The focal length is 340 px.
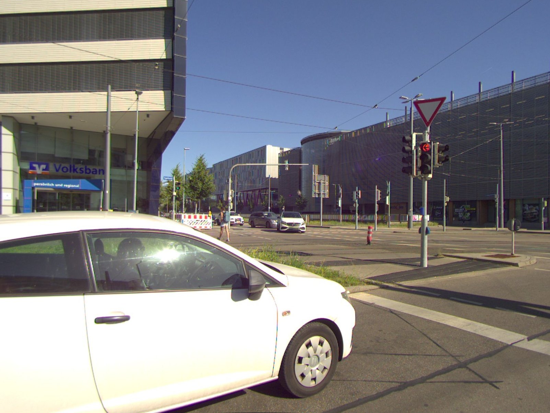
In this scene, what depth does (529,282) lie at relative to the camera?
730 centimetres

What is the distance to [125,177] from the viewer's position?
32.2m

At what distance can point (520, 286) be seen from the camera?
6.86 metres

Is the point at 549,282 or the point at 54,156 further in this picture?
the point at 54,156

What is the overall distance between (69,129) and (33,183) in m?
6.14

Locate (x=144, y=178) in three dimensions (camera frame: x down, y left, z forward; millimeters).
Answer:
(-2651, 12983, 32980)

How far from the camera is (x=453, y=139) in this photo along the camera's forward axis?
68476mm

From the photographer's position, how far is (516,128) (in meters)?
59.3

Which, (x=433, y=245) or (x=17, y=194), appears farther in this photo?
(x=17, y=194)

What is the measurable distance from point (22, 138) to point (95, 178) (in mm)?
7026

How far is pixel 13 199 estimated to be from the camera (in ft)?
90.3

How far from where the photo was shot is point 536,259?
1046 cm

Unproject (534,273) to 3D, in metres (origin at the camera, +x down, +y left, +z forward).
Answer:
(1.53, -6.09, 8.24)

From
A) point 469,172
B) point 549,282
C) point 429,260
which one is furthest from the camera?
point 469,172

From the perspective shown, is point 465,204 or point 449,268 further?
point 465,204

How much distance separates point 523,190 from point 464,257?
5802cm

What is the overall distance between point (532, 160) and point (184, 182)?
2180 inches

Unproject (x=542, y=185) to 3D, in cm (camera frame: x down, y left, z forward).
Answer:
(-316, -4187, 5494)

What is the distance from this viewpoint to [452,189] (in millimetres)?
67850

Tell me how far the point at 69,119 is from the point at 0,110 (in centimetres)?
464

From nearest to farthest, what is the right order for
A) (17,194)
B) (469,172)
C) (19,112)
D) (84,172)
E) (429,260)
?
(429,260), (19,112), (17,194), (84,172), (469,172)

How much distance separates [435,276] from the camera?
7588 mm

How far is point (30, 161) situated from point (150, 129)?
10285 millimetres
